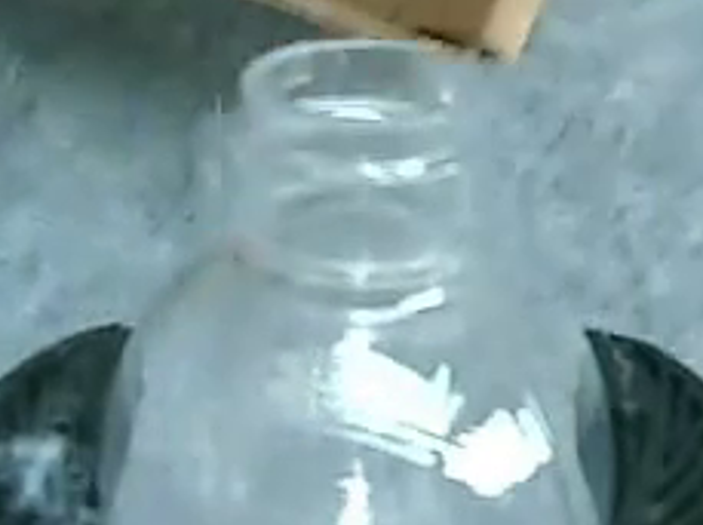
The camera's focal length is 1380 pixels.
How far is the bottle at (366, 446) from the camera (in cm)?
11.0
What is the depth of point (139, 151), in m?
0.221
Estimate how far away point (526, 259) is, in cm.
23.1
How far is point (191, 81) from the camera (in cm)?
22.1
